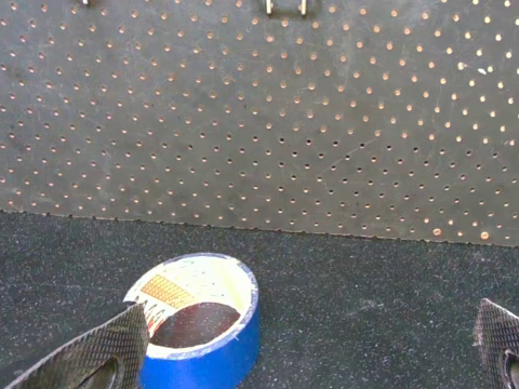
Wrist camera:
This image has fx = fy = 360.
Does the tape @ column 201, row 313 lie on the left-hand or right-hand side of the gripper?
left
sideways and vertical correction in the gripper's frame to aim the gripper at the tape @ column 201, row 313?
left 9.2 centimetres, down 14.4 centimetres
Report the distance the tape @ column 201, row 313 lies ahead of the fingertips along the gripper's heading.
roughly 13.2 centimetres
